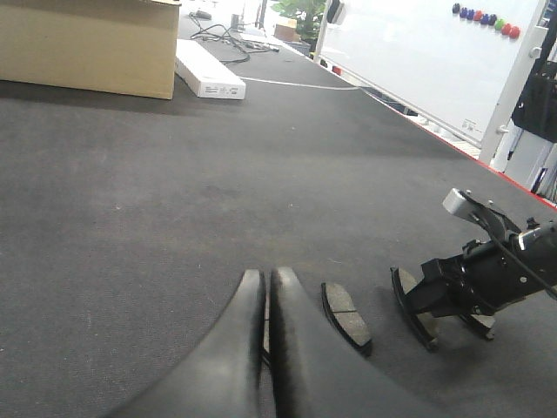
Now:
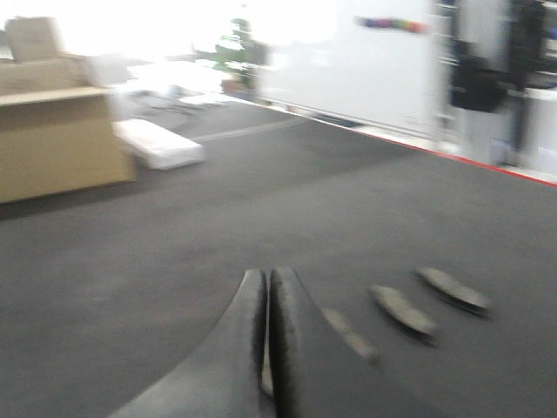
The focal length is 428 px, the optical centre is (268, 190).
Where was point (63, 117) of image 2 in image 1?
[123, 15]
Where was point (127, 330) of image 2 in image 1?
[138, 246]
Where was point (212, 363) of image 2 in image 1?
on the gripper
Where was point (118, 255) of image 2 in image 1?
[144, 170]
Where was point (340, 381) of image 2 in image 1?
on the gripper
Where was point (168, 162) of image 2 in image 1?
[210, 93]
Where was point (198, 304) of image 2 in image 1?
[212, 242]
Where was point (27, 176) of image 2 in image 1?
[73, 65]
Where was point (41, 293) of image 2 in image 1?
[63, 184]
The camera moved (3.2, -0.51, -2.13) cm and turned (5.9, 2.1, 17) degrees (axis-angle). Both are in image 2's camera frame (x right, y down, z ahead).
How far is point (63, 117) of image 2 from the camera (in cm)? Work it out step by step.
Match in image 1: (123, 15)
Lens distortion: small
Without the rotation = (123, 15) rotated by (-5.9, -2.1, -17) degrees = (72, 112)
Parallax in x = 72 - 63 = 9 px, too small to triangulate
Estimated depth ≈ 102.9 cm
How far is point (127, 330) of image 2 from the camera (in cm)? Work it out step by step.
Match in image 1: (138, 246)
Lens distortion: small
Without the rotation = (138, 246) rotated by (-5.9, -2.1, -17) degrees = (147, 331)
Parallax in x = 147 - 127 = 20 px
Pixels from centre = 147 - 268 = -121 px
Depth = (focal length * move right - pixels from centre * move ahead) / parallax = (428 * 3.2 - (-121) * (-2.13)) / 20 = (1369.6 - 257.73) / 20 = 1111.87 / 20 = 55.6 cm
